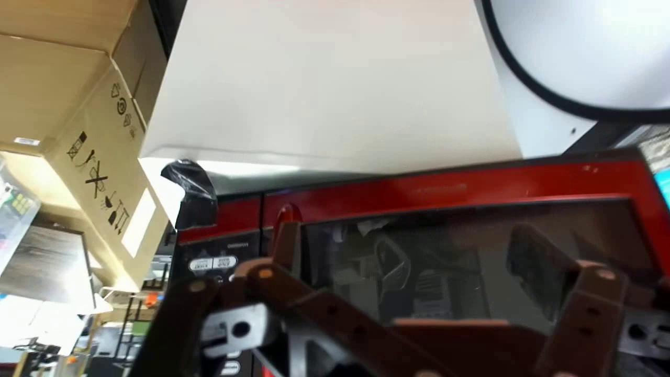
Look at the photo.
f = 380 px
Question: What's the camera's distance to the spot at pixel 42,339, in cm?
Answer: about 117.1 cm

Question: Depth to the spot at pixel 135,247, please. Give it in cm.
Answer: about 134.1 cm

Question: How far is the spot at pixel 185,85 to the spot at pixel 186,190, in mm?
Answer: about 137 mm

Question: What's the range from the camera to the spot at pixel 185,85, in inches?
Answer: about 18.7 in

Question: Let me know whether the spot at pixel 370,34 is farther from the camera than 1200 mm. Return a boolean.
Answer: false

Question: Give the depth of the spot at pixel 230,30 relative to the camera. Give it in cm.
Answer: about 54.0 cm

